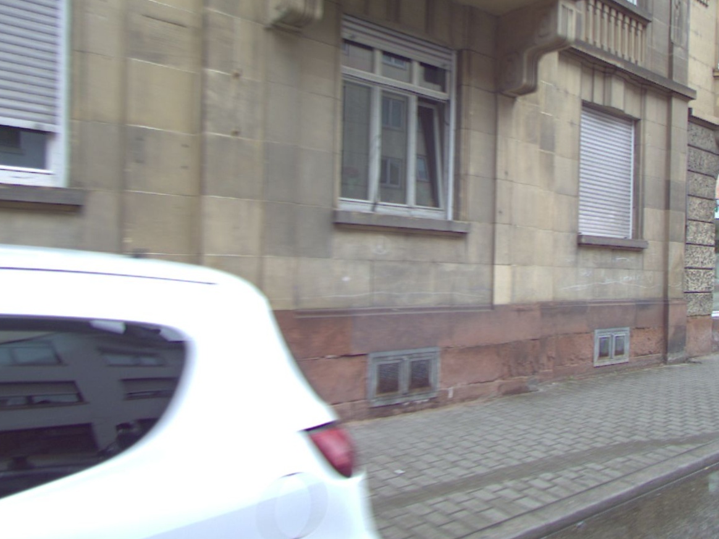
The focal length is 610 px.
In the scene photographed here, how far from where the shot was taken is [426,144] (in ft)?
22.1

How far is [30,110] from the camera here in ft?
14.4

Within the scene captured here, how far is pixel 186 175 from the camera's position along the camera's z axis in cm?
478

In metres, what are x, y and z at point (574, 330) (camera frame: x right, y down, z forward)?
(2.78, 0.76, 7.75)

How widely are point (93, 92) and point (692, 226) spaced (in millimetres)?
8923

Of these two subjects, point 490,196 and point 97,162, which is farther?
point 490,196

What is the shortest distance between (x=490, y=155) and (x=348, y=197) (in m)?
1.80

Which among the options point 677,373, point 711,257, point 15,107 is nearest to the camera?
point 15,107

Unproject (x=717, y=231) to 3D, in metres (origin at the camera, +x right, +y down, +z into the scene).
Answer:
(6.10, -0.63, 10.07)

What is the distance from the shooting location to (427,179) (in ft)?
21.6

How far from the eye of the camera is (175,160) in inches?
186

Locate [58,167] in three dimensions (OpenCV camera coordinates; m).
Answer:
(-2.14, -0.71, 4.54)

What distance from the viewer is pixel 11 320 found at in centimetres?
148

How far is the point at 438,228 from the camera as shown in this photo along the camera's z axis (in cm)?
606

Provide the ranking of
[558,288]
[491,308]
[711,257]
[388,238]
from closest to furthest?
[388,238] < [491,308] < [558,288] < [711,257]

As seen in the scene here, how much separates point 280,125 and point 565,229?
4.24 metres

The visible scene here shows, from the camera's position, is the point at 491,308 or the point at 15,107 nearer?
the point at 15,107

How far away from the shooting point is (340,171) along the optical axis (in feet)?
17.8

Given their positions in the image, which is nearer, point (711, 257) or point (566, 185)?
point (566, 185)

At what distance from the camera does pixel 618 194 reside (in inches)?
339

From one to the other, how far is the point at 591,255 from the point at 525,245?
165cm

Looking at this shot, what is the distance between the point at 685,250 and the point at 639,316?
1529 millimetres

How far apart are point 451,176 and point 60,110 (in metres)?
3.63
